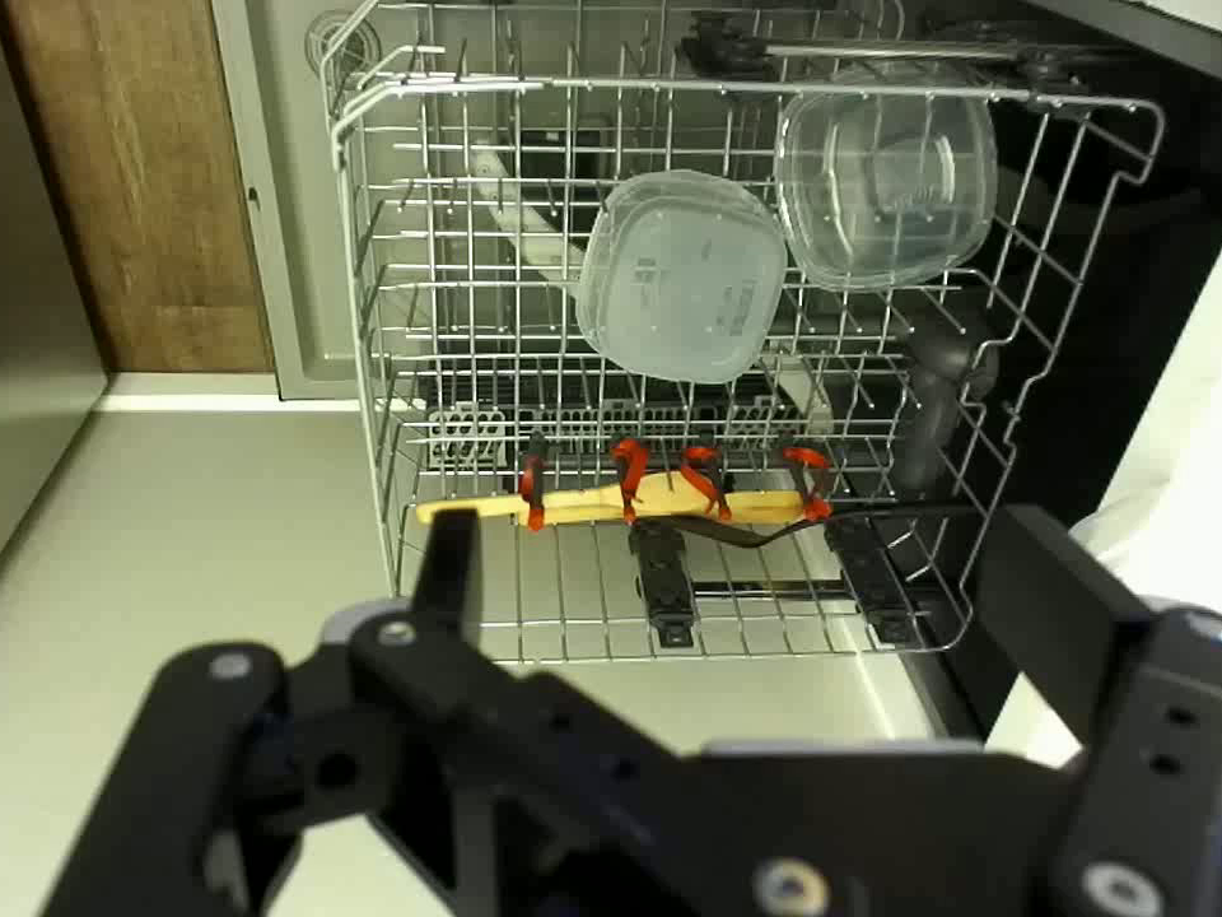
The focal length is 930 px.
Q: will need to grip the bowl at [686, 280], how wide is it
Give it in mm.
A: 157 millimeters
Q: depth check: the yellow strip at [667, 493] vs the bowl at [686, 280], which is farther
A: The yellow strip
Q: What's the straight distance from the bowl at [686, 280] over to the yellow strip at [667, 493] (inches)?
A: 10.4 inches
